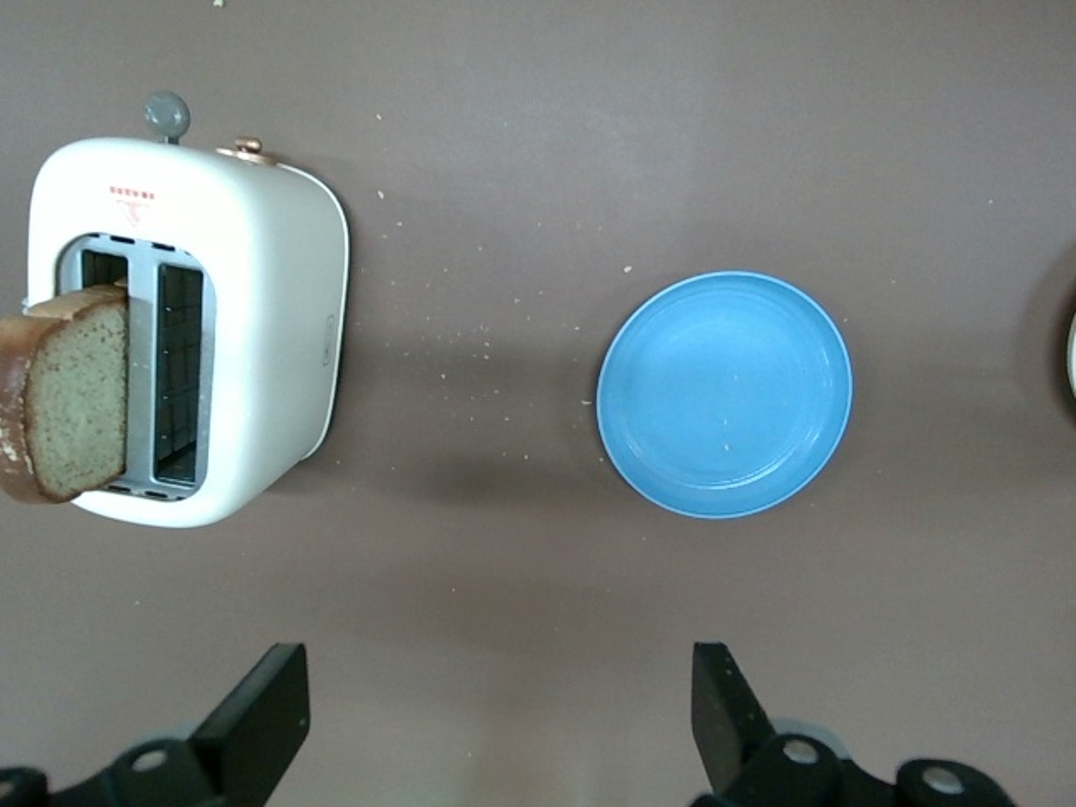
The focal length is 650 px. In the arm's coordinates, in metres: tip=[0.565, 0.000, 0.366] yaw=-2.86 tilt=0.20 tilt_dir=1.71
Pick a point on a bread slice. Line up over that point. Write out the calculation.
Bread slice: pixel (64, 348)
Going straight down, the gripper lands at: (543, 355)
Gap right in the image ≈ -0.230 m
Gap up in the image ≈ 0.049 m
Image right, in the arm's axes = (cos(yaw), sin(yaw)) = (cos(-2.86), sin(-2.86)) = (-0.961, -0.278)
Image up, in the arm's axes = (-sin(yaw), cos(yaw)) = (0.278, -0.961)
Move = gap right × image right + gap up × image up = -0.230 × (-0.961, -0.278) + 0.049 × (0.278, -0.961) = (0.235, 0.017) m
New position = tip + move = (0.565, 0.000) + (0.235, 0.017) = (0.800, 0.017) m
Distance to move = √(0.235² + 0.017²) = 0.236 m
Lined up before moving (within 0.02 m)? 0.236 ≥ 0.02, so no
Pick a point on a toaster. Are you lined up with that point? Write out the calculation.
Toaster: pixel (226, 239)
Going straight down, the gripper lands at: (543, 355)
Gap right in the image ≈ -0.164 m
Gap up in the image ≈ 0.098 m
Image right, in the arm's axes = (cos(yaw), sin(yaw)) = (cos(-2.86), sin(-2.86)) = (-0.961, -0.278)
Image up, in the arm's axes = (-sin(yaw), cos(yaw)) = (0.278, -0.961)
Move = gap right × image right + gap up × image up = -0.164 × (-0.961, -0.278) + 0.098 × (0.278, -0.961) = (0.185, -0.049) m
New position = tip + move = (0.565, 0.000) + (0.185, -0.049) = (0.750, -0.049) m
Distance to move = √(0.185² + (-0.049)²) = 0.191 m
Lined up (within 0.02 m)? 0.191 ≥ 0.02, so no
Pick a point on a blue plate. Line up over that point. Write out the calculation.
Blue plate: pixel (727, 377)
Going straight down, the gripper lands at: (543, 355)
Gap right in the image ≈ 0.146 m
Gap up in the image ≈ -0.019 m
Image right, in the arm's axes = (cos(yaw), sin(yaw)) = (cos(-2.86), sin(-2.86)) = (-0.961, -0.278)
Image up, in the arm's axes = (-sin(yaw), cos(yaw)) = (0.278, -0.961)
Move = gap right × image right + gap up × image up = 0.146 × (-0.961, -0.278) + (-0.019) × (0.278, -0.961) = (-0.146, -0.022) m
New position = tip + move = (0.565, 0.000) + (-0.146, -0.022) = (0.419, -0.022) m
Distance to move = √((-0.146)² + (-0.022)²) = 0.148 m
Lined up before moving (within 0.02 m)? 0.148 ≥ 0.02, so no
